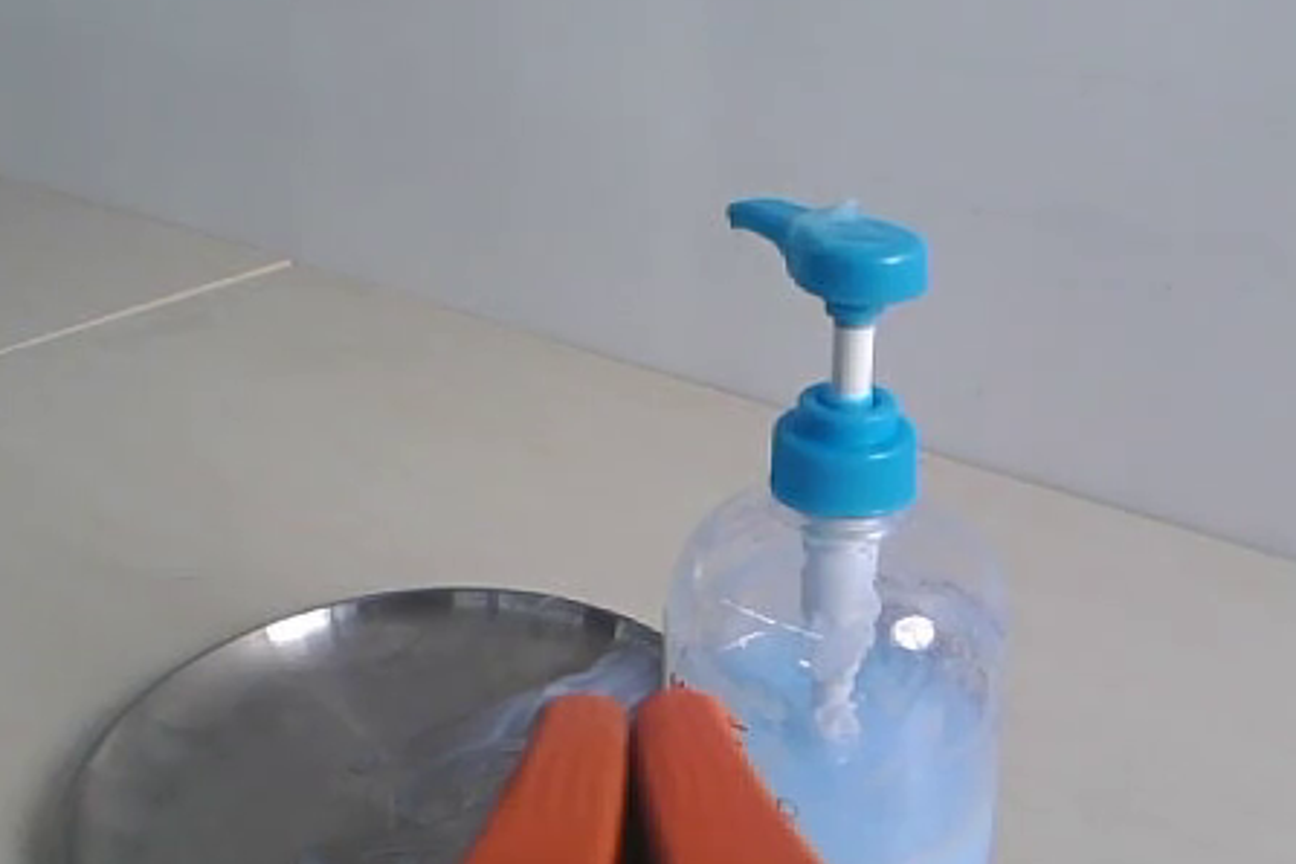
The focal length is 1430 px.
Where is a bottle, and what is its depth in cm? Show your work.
Location: (830, 607)
Edge pixels: (672, 592), (1002, 607)
Size in the image = sqrt((1002 - 672)**2 + (607 - 592)**2) = 330 px
Real size ~ 8.5 cm
Depth = focal length * real size / size in the image = 1430 * 8.5 / 330 = 36.8 cm
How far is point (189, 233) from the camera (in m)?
1.20
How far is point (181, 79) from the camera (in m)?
1.10
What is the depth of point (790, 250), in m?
0.34
